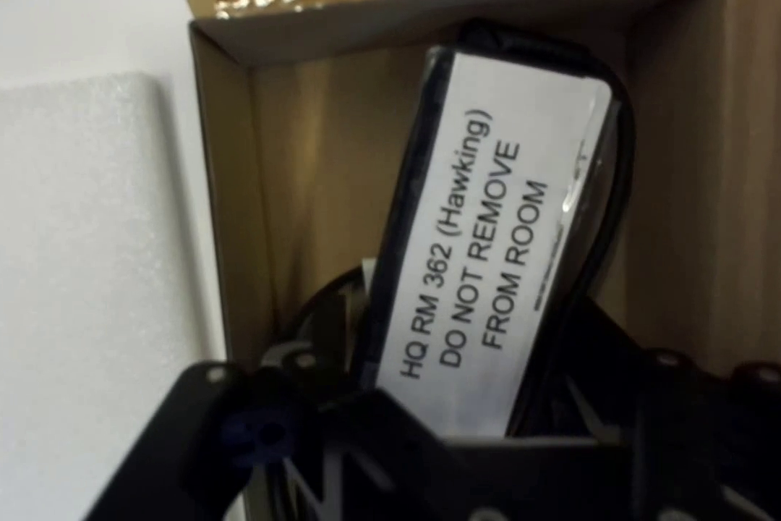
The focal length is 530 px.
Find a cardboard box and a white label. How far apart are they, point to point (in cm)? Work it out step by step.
Cardboard box: at (309, 69), depth ≈ 16.1 cm
White label: at (521, 118), depth ≈ 12.9 cm
Gap in the image plane ≈ 5.9 cm
Depth gap = 16.1 - 12.9 = 3.2 cm
Total distance = sqrt(gap in the image plane^2 + depth gap^2) = sqrt(5.9^2 + 3.2^2) = 6.7 cm
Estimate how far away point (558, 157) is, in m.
0.130
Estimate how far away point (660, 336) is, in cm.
15.4
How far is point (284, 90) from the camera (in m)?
0.163
